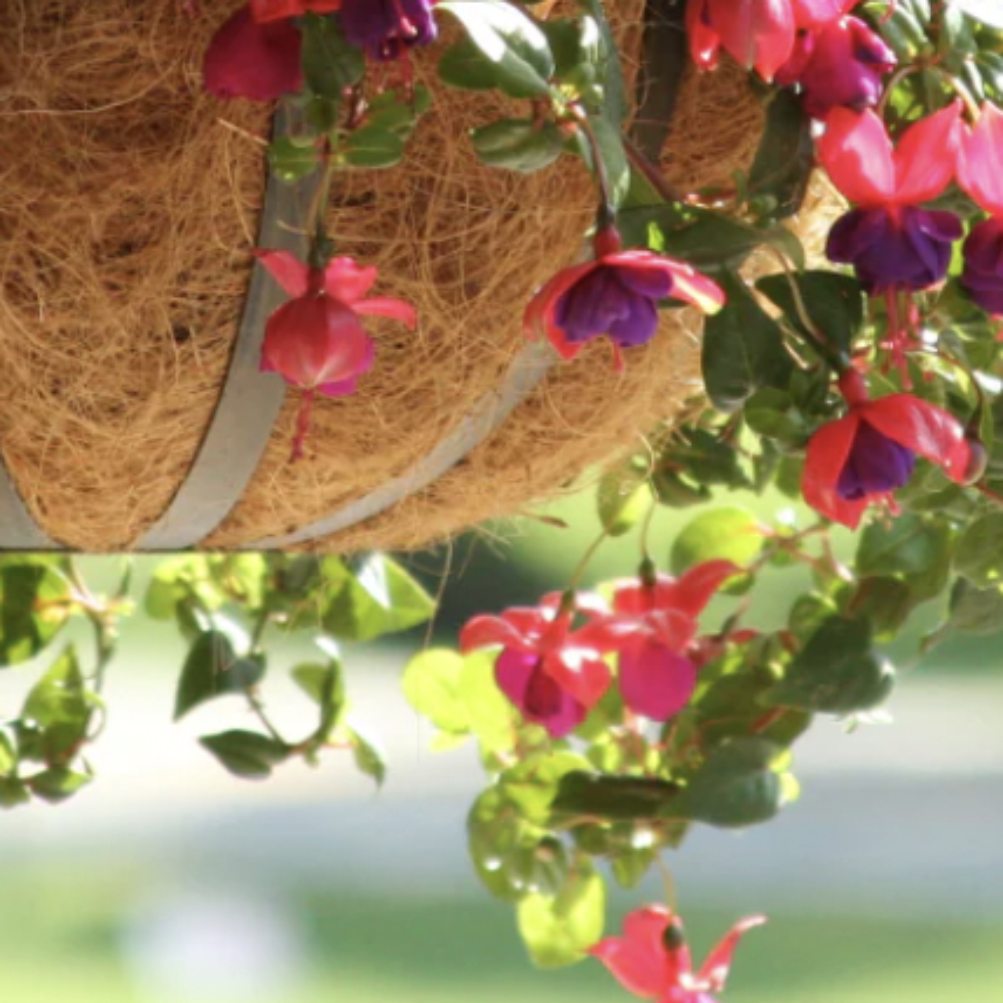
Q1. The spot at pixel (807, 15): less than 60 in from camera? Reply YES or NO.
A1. YES

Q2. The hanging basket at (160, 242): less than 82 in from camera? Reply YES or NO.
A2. YES

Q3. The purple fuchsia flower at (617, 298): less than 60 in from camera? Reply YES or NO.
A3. YES

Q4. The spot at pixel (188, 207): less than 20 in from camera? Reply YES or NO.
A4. NO

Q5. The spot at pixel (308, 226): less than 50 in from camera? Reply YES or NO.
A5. YES

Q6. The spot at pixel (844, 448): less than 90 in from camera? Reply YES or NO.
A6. YES

